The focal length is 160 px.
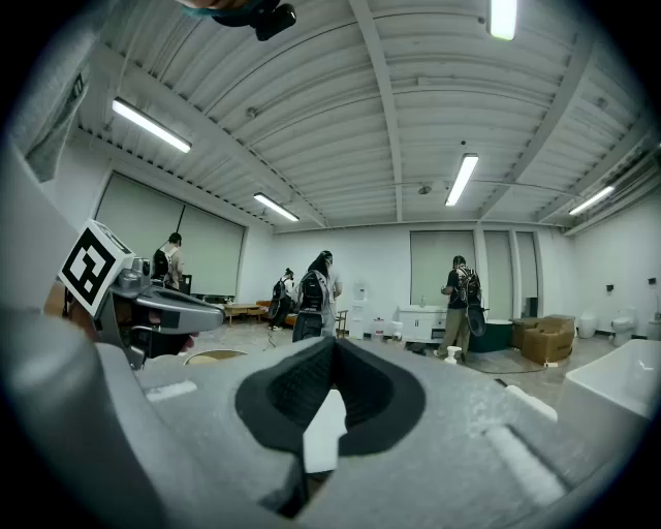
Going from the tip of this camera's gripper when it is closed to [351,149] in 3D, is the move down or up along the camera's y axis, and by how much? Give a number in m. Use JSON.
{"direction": "up", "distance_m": 1.511}

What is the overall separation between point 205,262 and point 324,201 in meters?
3.151

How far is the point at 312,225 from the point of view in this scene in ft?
14.194

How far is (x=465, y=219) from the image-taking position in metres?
2.842

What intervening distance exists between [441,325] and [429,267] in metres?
1.347

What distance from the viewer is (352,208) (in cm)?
341.8

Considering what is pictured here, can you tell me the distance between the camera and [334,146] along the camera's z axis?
5.827 feet

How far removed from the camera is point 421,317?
2.652 meters

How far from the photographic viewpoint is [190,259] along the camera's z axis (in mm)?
2766

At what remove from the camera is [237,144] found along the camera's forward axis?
1611mm

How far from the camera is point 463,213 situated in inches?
113.01

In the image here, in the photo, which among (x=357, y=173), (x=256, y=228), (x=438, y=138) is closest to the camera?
(x=438, y=138)

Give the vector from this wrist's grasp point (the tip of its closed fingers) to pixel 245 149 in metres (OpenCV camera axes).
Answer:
(-1.234, -1.602, 1.642)

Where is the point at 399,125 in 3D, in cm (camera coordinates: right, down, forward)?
(72.5, -149.8, 135.0)

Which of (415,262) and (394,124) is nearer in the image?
(394,124)

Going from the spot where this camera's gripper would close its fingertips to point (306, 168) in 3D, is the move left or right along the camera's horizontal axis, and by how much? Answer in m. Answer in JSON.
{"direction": "left", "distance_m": 0.428}

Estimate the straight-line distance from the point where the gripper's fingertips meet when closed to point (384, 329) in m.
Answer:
3.660

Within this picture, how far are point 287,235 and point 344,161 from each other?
3.239 m

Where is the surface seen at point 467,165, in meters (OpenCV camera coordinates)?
(1.558, -1.101, 1.330)

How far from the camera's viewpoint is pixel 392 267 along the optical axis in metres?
3.498

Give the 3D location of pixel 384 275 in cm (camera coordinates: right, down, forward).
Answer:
(117.6, 35.7, 352.2)

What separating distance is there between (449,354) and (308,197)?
327.0cm

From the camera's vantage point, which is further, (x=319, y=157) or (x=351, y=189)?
(x=351, y=189)

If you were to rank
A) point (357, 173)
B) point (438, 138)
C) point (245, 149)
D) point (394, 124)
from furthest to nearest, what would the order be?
point (357, 173) → point (245, 149) → point (438, 138) → point (394, 124)

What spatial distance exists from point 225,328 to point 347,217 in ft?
12.685

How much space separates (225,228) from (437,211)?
5202mm

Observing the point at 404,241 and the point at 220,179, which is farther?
the point at 404,241
